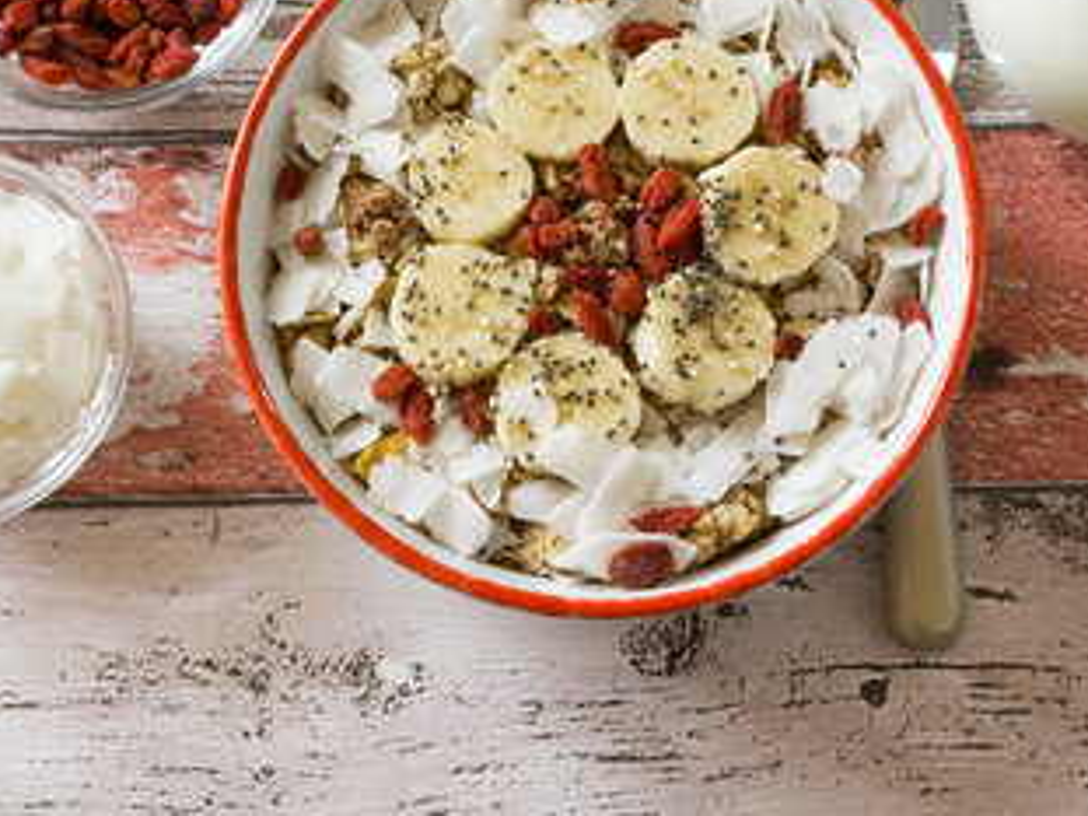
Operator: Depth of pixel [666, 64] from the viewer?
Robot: 55.6 centimeters
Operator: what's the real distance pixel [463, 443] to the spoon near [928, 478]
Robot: 10.9 centimeters
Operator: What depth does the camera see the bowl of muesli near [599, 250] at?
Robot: 55.5 centimeters
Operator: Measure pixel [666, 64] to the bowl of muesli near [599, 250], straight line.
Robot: 4.4 centimeters
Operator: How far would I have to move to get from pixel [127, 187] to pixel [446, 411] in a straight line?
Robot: 10.7 centimeters
